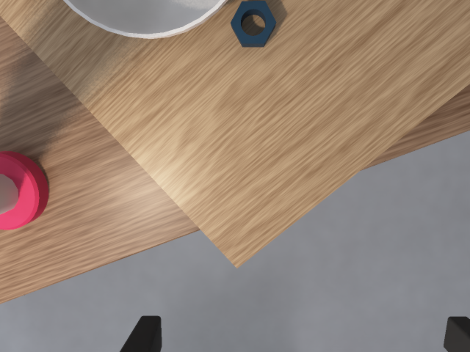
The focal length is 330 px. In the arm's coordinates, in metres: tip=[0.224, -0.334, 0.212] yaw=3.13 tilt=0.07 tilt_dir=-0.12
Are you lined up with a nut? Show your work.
Nut: pixel (251, 10)
Where the gripper would land: (270, 175)
Offset right in the picture ≈ -0.024 m
Offset up in the picture ≈ 0.166 m
Picture right, in the arm's axes = (cos(yaw), sin(yaw)) = (cos(3.13), sin(3.13)) = (-1.000, 0.012)
Picture up, in the arm's axes = (-sin(yaw), cos(yaw)) = (-0.012, -1.000)
Move = offset right × picture right + offset up × picture up = -0.024 × (-1.000, 0.012) + 0.166 × (-0.012, -1.000) = (0.022, -0.166) m
New position = tip + move = (0.224, -0.334) + (0.022, -0.166) = (0.246, -0.500) m
Distance to move = √(0.022² + (-0.166)²) = 0.167 m
Lined up (within 0.02 m)? 0.167 ≥ 0.02, so no
